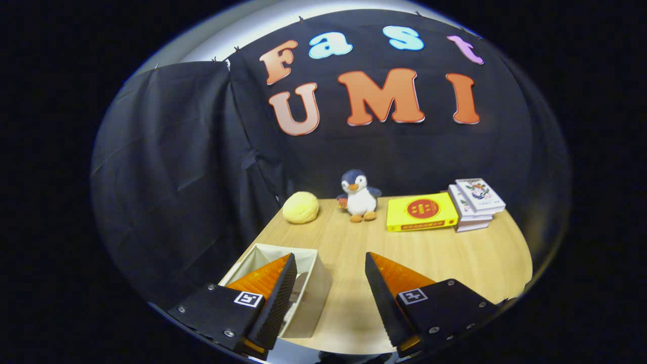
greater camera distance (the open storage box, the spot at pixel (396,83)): spot at pixel (396,83)
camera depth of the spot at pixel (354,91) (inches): 24.8
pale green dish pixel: Not in the image.
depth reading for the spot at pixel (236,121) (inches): 35.6
